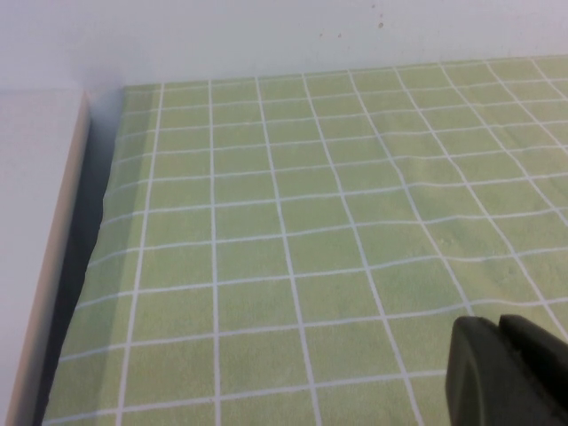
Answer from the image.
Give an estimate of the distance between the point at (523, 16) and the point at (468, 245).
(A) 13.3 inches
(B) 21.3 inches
(A)
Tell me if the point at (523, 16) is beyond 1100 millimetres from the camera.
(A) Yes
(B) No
(B)
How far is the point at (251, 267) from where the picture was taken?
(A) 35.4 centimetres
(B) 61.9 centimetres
(A)
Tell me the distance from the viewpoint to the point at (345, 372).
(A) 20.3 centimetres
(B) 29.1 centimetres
(B)
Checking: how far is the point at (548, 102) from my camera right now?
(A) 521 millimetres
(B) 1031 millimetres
(A)
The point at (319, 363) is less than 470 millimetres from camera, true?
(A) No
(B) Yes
(B)
